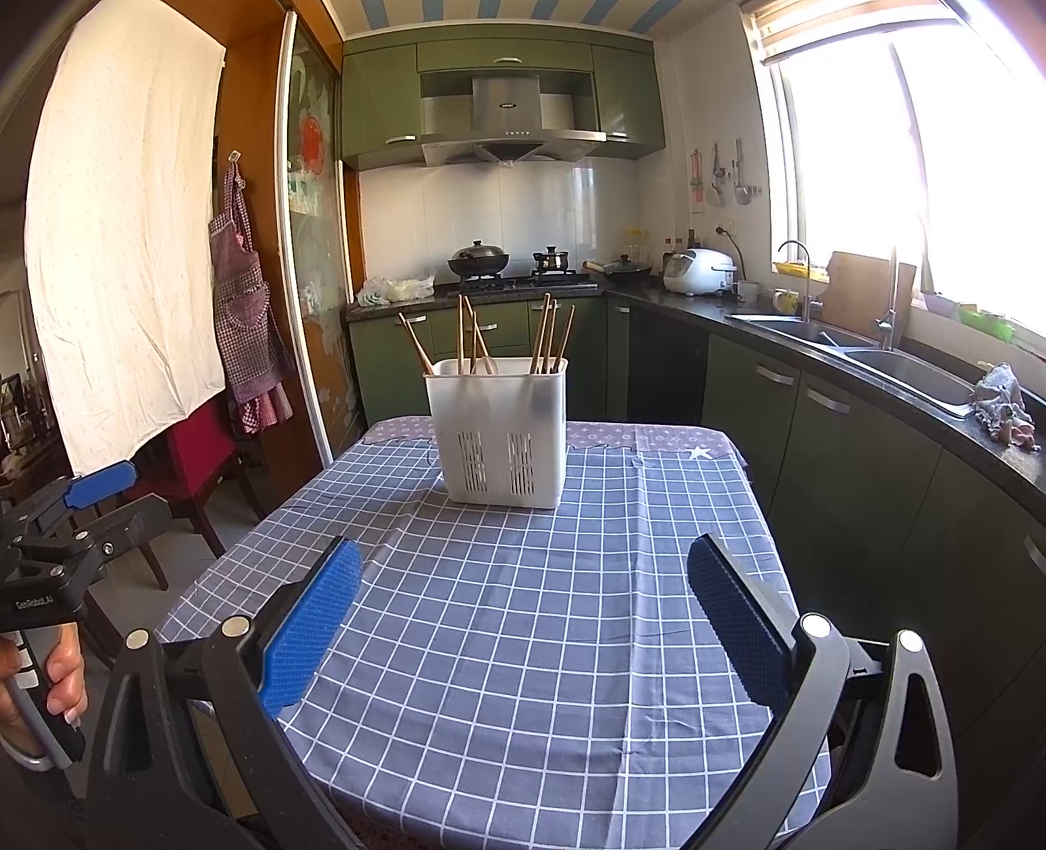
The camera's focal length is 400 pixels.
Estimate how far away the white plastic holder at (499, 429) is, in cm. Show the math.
Real size ≈ 13.9 cm
Opposite edges: (434, 431), (565, 433)
Apparent size = √((565 - 434)² + (433 - 431)²) = 131 px
Distance = focal length × real size / apparent size = 400 × 13.9 / 131 = 42.4 cm
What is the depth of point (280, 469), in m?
1.45
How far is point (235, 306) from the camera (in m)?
1.07
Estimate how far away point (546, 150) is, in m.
1.82
